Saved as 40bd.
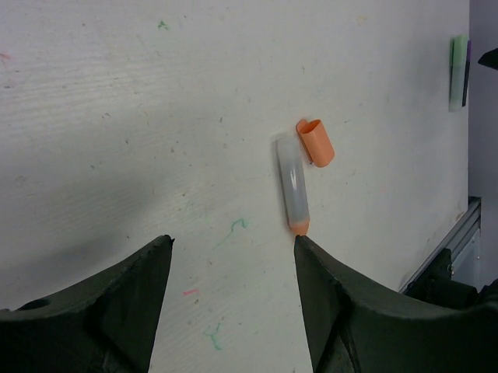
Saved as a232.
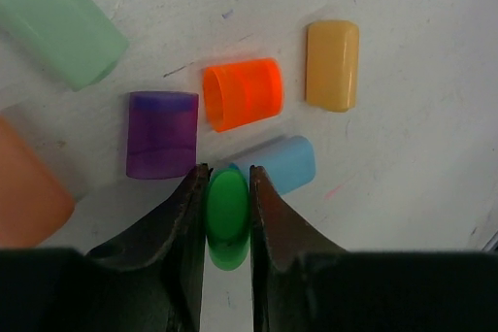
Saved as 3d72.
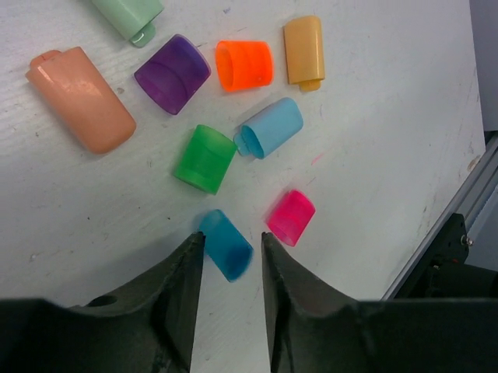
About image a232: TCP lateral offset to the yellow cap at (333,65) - 44 mm right.
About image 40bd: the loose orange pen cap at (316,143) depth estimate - 266 mm.
